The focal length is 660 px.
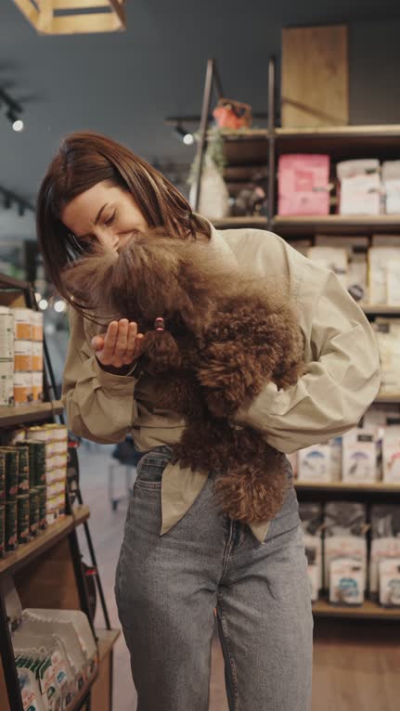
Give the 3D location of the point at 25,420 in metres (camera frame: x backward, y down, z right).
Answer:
(-1.78, 0.18, -0.48)

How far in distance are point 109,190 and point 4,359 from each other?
0.76 m

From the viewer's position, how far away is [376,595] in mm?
3199

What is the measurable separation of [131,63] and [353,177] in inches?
81.2

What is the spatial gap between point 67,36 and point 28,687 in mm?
3801

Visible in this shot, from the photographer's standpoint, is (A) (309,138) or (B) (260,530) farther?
(A) (309,138)

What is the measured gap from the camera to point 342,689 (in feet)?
8.50

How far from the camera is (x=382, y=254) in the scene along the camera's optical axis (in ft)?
10.7

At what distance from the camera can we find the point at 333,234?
340 centimetres

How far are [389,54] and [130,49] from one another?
65.9 inches

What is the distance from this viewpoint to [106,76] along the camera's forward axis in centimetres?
470

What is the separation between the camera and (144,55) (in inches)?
171

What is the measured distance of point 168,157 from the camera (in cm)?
642

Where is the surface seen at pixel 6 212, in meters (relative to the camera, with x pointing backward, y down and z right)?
(-7.08, -1.55, -2.10)

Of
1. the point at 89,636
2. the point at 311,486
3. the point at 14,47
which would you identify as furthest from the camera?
the point at 14,47

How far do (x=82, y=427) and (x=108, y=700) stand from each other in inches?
54.4

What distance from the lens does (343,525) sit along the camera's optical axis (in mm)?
3207

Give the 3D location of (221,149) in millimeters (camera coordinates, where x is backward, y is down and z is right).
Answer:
(-3353, -1052, 109)

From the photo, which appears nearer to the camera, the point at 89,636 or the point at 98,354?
the point at 98,354

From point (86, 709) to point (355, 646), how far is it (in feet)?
5.02

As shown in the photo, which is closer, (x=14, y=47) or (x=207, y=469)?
(x=207, y=469)

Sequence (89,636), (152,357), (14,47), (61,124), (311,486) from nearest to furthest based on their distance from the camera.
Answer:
(152,357), (89,636), (311,486), (14,47), (61,124)

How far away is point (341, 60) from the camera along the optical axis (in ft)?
11.7
